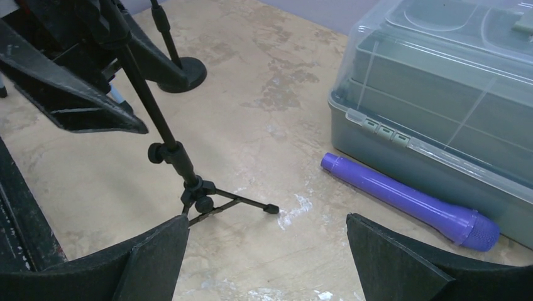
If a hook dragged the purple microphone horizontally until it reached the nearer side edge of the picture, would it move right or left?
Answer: right
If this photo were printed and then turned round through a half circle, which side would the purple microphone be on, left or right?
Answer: left
